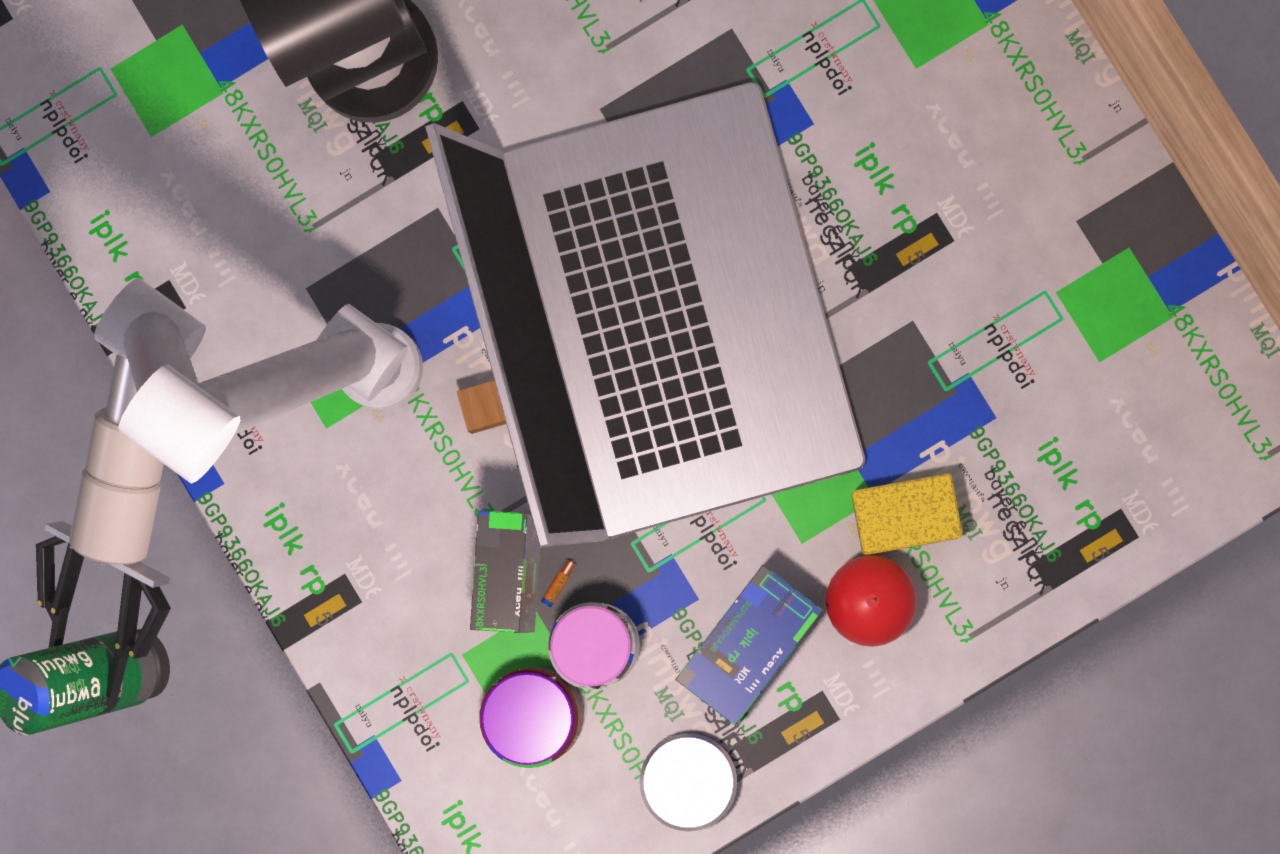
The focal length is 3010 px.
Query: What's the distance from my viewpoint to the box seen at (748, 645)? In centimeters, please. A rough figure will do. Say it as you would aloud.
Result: Two hundred fifty-eight centimetres
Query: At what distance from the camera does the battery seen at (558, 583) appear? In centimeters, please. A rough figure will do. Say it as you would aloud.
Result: Two hundred sixty-five centimetres
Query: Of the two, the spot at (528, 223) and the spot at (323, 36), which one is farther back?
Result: The spot at (528, 223)
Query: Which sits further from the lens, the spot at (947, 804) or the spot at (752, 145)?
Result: The spot at (947, 804)
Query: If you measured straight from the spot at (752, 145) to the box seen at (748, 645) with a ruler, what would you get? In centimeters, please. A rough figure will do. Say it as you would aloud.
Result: Forty-five centimetres
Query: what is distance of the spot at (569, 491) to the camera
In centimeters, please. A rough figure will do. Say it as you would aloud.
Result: Two hundred fifty-six centimetres
